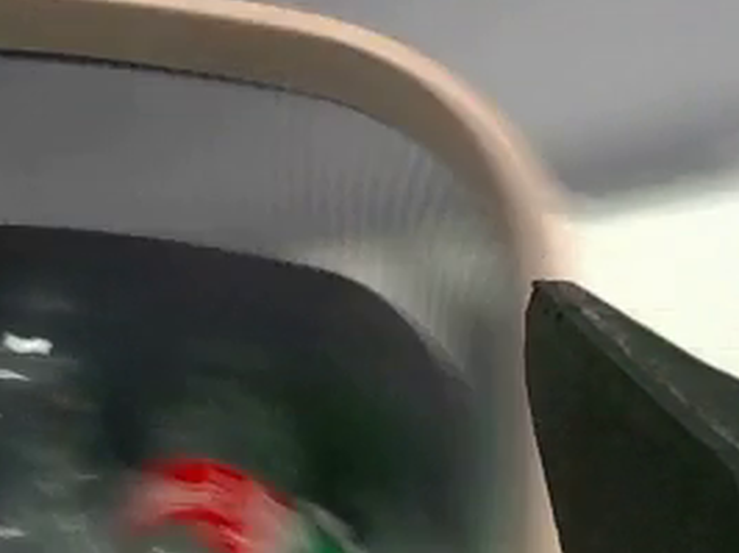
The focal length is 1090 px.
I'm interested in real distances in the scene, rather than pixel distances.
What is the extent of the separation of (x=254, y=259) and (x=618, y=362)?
0.899ft

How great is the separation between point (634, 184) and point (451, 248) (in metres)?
0.370

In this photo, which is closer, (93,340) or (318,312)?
(318,312)

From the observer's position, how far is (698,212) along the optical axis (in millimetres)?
639

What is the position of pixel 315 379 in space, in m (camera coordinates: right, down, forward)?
(-0.020, 0.036, 0.393)

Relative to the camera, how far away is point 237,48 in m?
0.307

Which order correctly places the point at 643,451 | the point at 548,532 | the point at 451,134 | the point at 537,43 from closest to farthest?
1. the point at 643,451
2. the point at 548,532
3. the point at 451,134
4. the point at 537,43

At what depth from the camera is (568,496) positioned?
134mm

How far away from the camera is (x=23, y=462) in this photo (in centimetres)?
40.1

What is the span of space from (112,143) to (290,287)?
0.079 metres

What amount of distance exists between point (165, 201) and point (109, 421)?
104 millimetres

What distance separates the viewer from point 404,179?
311 millimetres

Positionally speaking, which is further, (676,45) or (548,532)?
(676,45)

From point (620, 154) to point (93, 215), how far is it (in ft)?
1.232

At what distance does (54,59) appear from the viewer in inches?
12.62

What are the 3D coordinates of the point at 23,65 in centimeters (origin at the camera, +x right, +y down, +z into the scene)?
(-10.7, -6.5, 32.4)

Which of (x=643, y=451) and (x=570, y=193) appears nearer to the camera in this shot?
(x=643, y=451)

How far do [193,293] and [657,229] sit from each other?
0.326 m

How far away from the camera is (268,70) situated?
1.017ft

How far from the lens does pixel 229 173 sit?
35.2cm

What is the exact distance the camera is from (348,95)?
0.305 m

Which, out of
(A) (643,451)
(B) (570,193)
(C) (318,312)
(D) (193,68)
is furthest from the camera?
(B) (570,193)

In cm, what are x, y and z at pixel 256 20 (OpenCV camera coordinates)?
(-3.1, -7.1, 29.8)
